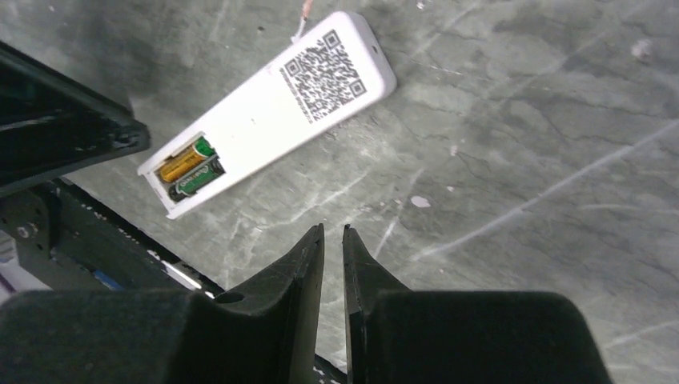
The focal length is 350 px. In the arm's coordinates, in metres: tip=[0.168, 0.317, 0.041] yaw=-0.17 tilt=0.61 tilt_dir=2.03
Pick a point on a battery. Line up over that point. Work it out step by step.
Battery: at (194, 155)
Spot straight below the gripper: (357, 206)
Gap right in the image ≈ -0.079 m
Gap up in the image ≈ 0.024 m
Image right, in the arm's axes = (cos(yaw), sin(yaw)) = (cos(-0.17), sin(-0.17)) = (0.986, -0.169)
Image up, in the arm's axes = (-sin(yaw), cos(yaw)) = (0.169, 0.986)
Move = gap right × image right + gap up × image up = -0.079 × (0.986, -0.169) + 0.024 × (0.169, 0.986) = (-0.074, 0.037) m
Target = tip + move = (0.168, 0.317) + (-0.074, 0.037) = (0.094, 0.354) m
Distance to move = √((-0.074)² + 0.037²) = 0.083 m
Already lined up (within 0.02 m)? 0.083 ≥ 0.02, so no
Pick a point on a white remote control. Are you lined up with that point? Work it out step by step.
White remote control: at (328, 76)
Spot straight below the gripper: (357, 206)
Gap right in the image ≈ -0.004 m
Gap up in the image ≈ 0.063 m
Image right, in the arm's axes = (cos(yaw), sin(yaw)) = (cos(-0.17), sin(-0.17)) = (0.986, -0.169)
Image up, in the arm's axes = (-sin(yaw), cos(yaw)) = (0.169, 0.986)
Move = gap right × image right + gap up × image up = -0.004 × (0.986, -0.169) + 0.063 × (0.169, 0.986) = (0.007, 0.063) m
Target = tip + move = (0.168, 0.317) + (0.007, 0.063) = (0.175, 0.380) m
Distance to move = √(0.007² + 0.063²) = 0.063 m
Lined up (within 0.02 m)? 0.063 ≥ 0.02, so no
